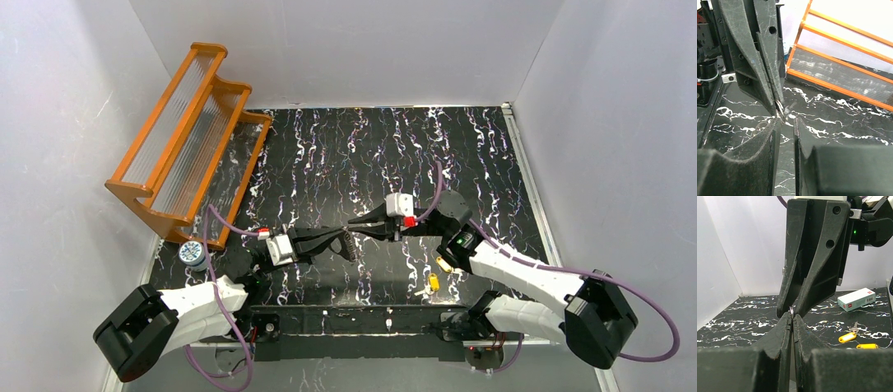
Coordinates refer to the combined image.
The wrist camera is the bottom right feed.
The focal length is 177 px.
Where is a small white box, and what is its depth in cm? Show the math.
Location: (856, 299)
Opposite edges: (839, 305), (875, 293)
Span in pixels = √((875 − 839)² + (305 − 293)²) = 38 px
Physical span ≈ 12.3 cm
Depth = focal length × physical span ÷ span in pixels = 177 × 12.3 ÷ 38 = 57.3 cm
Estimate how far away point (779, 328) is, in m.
0.107
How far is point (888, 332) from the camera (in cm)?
45.1
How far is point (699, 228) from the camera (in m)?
0.766
